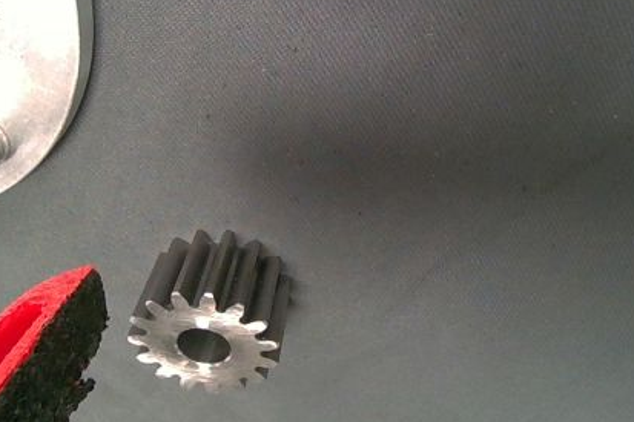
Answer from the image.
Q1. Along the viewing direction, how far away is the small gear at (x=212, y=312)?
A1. It's about 15.4 centimeters away.

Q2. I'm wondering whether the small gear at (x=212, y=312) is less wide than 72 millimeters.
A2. Yes.

